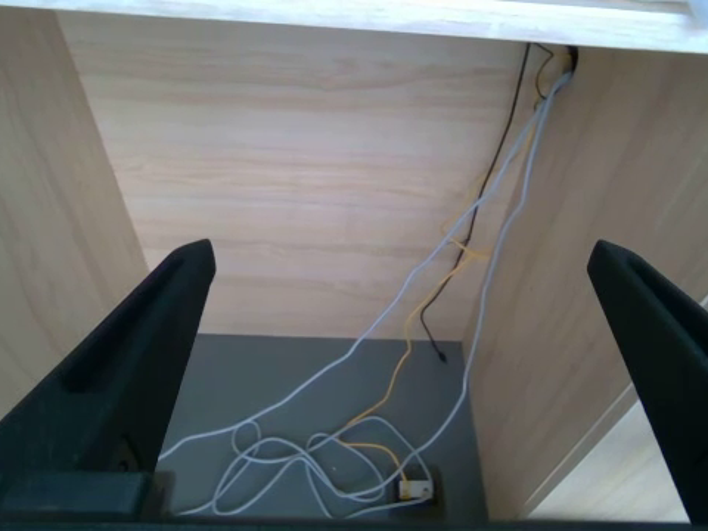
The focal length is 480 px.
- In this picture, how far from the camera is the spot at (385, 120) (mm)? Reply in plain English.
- From the lens, the spot at (385, 120) is about 819mm away.
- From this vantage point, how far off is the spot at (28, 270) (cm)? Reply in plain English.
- The distance between the lens and the spot at (28, 270) is 66.6cm.
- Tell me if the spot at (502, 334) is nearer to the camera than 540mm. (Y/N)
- N
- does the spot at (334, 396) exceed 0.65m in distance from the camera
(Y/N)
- Y
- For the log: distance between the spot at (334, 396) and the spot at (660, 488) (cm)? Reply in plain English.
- The distance of the spot at (334, 396) from the spot at (660, 488) is about 63.9cm.
